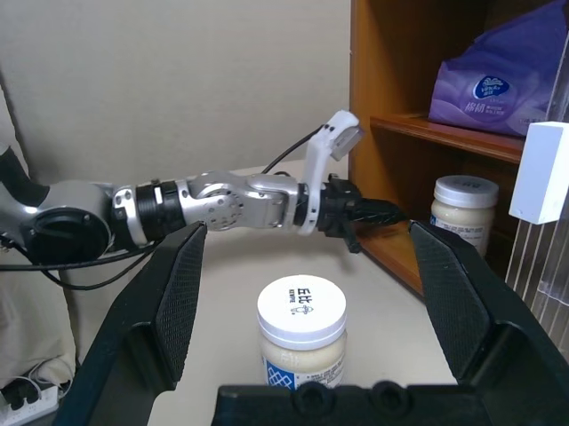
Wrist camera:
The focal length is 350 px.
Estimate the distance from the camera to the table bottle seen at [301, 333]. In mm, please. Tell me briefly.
Roughly 196 mm from the viewpoint.

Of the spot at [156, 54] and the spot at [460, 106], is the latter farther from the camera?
no

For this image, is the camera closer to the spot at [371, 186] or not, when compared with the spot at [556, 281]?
no

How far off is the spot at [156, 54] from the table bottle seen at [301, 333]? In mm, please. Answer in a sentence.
I'd say 888 mm.

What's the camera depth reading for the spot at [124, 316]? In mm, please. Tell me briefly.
Looks like 68 mm.

